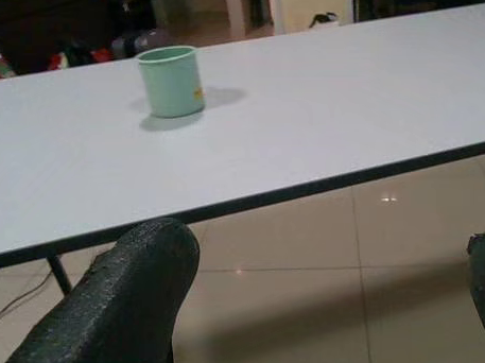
[request] What does the cup measure across?
(A) 64 millimetres
(B) 19 millimetres
(C) 35 millimetres
(D) 119 millimetres
[reply] A
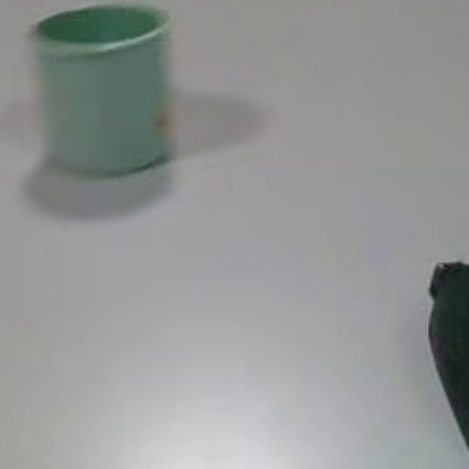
[request] What does the green cup measure across?
(A) 125 millimetres
(B) 66 millimetres
(C) 236 millimetres
(D) 445 millimetres
[reply] B
